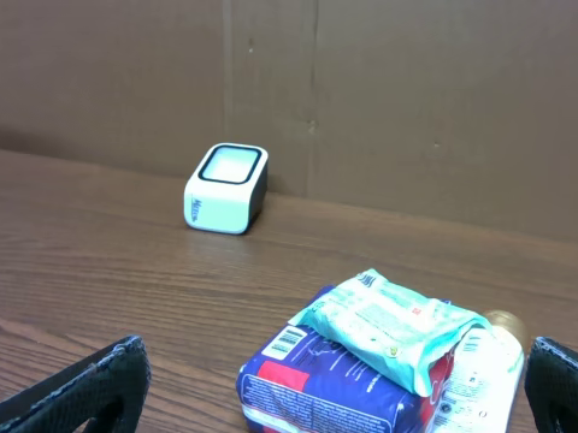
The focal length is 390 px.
What's the camera depth reading for the green packet? Reply in plain English.
Answer:
The depth is 10 inches.
Looking at this frame, should the TCP go left to align with the green packet?
Answer:
No.
